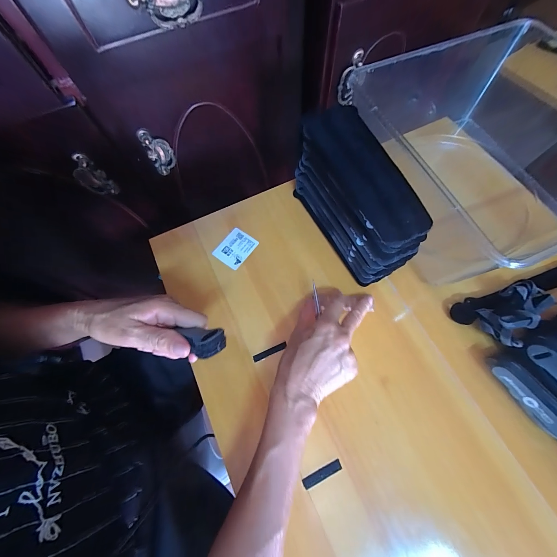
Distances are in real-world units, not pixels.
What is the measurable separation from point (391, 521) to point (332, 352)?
0.20m

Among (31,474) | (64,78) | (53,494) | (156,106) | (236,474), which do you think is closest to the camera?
(31,474)

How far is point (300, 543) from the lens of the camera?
0.28m

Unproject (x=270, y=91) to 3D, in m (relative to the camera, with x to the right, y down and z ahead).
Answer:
(-0.014, -0.334, 0.449)

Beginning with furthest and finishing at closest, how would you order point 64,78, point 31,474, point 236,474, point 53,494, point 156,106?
point 156,106 → point 64,78 → point 236,474 → point 53,494 → point 31,474

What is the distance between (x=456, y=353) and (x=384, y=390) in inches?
4.28

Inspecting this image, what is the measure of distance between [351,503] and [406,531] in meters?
0.06

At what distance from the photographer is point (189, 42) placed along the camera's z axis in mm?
323

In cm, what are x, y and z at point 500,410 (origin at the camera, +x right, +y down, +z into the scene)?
(26.3, 15.6, 30.0)

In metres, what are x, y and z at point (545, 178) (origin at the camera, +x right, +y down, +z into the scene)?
(0.878, -0.330, 0.816)

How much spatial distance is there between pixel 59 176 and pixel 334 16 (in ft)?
1.57

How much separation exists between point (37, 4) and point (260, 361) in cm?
44.7

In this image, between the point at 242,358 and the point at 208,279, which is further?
the point at 208,279

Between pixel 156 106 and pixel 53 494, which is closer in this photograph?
pixel 53 494

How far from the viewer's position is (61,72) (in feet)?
1.02

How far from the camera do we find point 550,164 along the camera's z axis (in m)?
0.78

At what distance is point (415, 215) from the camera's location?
0.920 ft

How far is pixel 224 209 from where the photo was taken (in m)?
0.43

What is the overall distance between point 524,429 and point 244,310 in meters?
0.37

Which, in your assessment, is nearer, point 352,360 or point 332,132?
point 352,360

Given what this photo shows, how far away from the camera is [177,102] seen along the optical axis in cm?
38.6

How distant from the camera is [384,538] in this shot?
0.28 meters

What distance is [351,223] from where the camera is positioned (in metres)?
0.34
